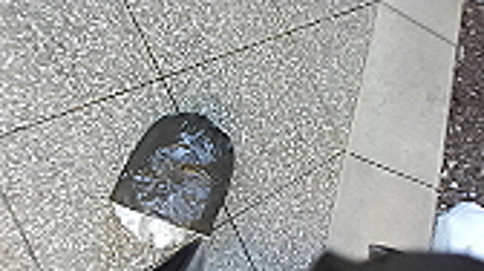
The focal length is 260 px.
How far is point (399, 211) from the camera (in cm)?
126.4
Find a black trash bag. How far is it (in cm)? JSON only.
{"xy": [171, 185], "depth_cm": 73.1}
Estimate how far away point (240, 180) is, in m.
0.987
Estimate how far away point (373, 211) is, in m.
1.213
